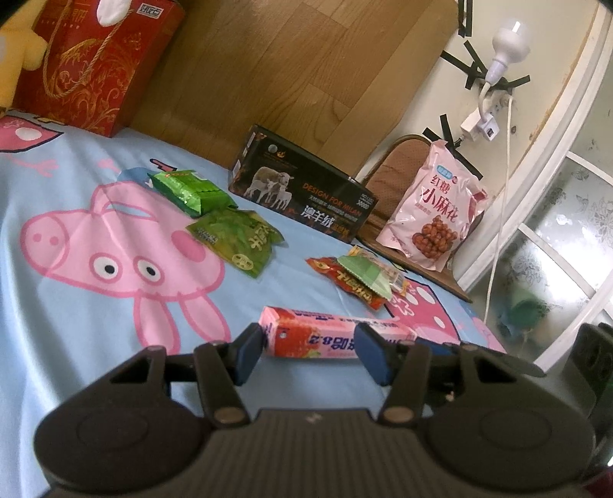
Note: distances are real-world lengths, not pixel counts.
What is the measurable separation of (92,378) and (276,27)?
47.3cm

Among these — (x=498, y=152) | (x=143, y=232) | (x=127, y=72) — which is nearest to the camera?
(x=143, y=232)

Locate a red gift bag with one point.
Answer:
(96, 61)

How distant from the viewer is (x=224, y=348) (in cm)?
10.2

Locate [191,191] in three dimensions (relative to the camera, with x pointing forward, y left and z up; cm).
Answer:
(23.2, 10.8, 6.4)

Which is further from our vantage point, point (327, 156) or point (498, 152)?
point (498, 152)

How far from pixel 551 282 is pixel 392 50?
2.028 feet

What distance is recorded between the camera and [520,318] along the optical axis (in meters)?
0.566

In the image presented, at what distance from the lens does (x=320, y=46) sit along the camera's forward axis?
35.3 cm

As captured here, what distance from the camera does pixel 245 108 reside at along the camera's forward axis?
0.398 m

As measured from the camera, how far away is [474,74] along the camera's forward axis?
16.93 inches

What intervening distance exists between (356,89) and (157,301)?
436 millimetres

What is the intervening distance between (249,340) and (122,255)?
108mm

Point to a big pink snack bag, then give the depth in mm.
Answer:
(433,214), 491 mm

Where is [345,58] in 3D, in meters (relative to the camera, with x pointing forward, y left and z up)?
(0.370, -0.051, 0.329)

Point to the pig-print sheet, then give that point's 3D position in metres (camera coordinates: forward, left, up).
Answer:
(96,307), at (0.116, 0.113, -0.023)

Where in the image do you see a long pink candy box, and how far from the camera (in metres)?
(306, 335), 0.154 metres

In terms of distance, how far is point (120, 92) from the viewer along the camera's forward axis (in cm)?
24.1

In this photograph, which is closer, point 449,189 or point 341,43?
point 341,43

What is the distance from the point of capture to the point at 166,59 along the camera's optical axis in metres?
0.310

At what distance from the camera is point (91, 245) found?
141 millimetres
